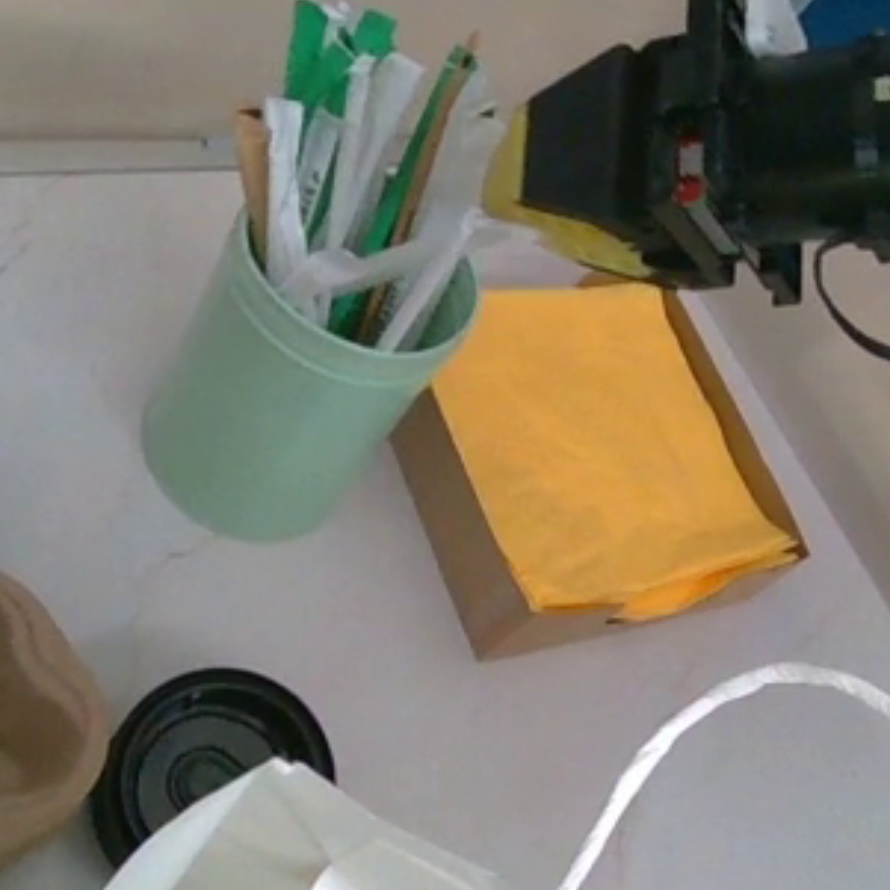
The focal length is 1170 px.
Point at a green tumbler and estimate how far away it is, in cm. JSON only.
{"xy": [270, 412], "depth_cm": 48.6}
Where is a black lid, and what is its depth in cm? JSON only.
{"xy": [220, 722], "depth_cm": 47.4}
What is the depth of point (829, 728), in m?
0.695
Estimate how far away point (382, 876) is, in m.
0.257
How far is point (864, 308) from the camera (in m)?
0.832
